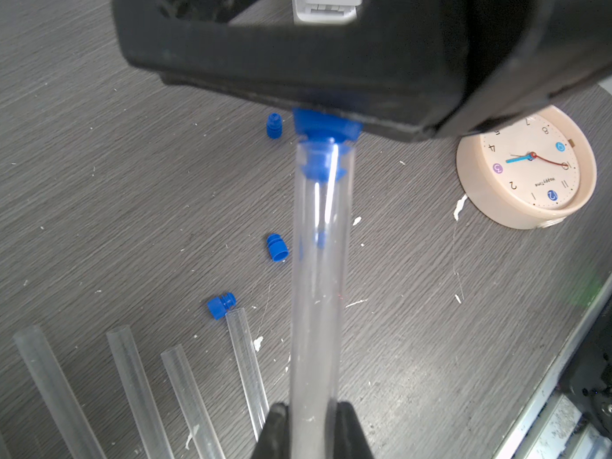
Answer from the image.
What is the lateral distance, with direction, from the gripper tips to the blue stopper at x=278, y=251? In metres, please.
0.02 m left
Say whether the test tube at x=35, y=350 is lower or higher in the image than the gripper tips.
higher
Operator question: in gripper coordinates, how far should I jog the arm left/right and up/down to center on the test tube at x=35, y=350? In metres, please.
0.19 m left and 0.07 m down
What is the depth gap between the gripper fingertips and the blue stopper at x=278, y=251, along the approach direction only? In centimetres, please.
17 cm
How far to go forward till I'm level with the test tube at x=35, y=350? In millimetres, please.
98 mm
